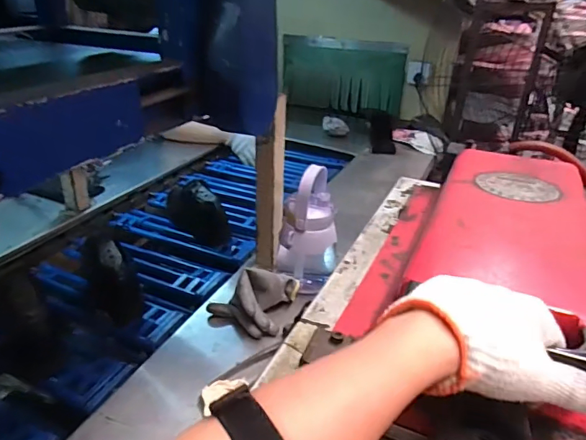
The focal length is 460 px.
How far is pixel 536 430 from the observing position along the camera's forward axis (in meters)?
0.357

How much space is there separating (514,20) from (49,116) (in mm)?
1599

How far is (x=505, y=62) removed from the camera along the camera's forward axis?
64.21 inches

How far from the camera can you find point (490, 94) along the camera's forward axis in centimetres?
168.4

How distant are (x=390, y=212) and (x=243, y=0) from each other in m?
0.424

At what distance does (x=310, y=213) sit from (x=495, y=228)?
34.9cm

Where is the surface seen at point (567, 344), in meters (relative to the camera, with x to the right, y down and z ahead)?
(0.197, 0.090, 0.333)

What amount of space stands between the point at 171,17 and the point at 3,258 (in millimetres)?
653

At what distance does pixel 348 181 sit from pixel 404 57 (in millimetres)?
828

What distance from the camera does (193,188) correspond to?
104.5cm

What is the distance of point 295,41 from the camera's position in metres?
2.026

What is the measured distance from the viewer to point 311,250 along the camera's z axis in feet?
2.636

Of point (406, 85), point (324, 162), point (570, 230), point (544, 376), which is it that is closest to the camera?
point (544, 376)

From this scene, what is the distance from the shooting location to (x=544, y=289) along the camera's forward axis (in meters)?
0.398

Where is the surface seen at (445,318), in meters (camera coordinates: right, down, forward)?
(0.089, 0.058, 0.268)

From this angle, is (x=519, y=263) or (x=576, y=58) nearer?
(x=519, y=263)

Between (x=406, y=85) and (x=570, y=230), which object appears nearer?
(x=570, y=230)

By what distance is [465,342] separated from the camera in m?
0.262

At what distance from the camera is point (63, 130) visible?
426 mm

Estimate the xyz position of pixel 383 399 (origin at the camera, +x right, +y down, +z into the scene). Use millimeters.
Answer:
(48, 95, 242)

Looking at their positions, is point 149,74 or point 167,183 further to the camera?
point 167,183

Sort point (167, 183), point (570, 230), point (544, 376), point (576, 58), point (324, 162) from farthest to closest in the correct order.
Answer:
1. point (324, 162)
2. point (167, 183)
3. point (576, 58)
4. point (570, 230)
5. point (544, 376)

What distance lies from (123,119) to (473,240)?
1.274ft
